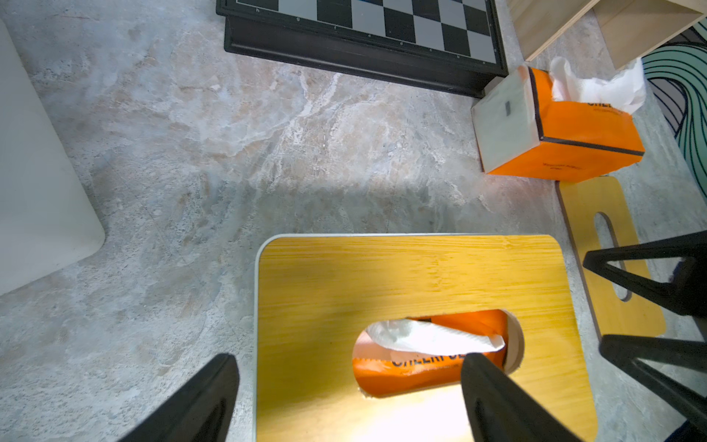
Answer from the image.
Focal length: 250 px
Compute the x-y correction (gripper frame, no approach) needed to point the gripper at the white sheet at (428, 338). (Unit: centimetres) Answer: right 4.9, down 3.9
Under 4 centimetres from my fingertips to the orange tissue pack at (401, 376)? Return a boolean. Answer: False
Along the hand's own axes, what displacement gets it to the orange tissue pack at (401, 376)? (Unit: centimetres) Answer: right 3.0, down 5.2, forward 3.0
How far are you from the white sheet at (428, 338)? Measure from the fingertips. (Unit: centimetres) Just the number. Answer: 7.7
